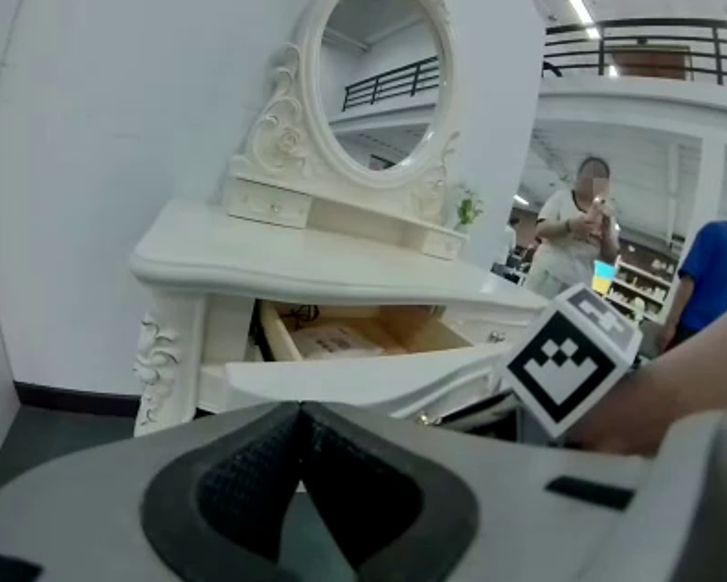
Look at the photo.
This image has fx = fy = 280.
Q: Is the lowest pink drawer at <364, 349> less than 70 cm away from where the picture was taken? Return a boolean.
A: I'd need a view that shows the lowest pink drawer, and this one doesn't.
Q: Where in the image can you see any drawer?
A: <347, 336>
